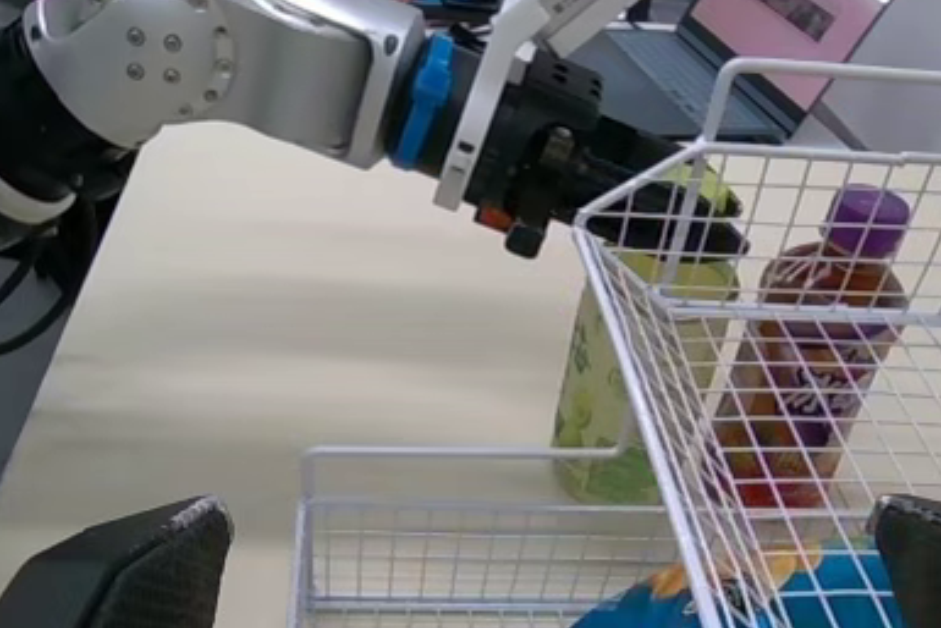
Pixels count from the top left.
Q1. With the gripper opened to 5 centimeters, will the purple-cap bottle at (881, 206) fit between the fingers? (yes/no)
A1. yes

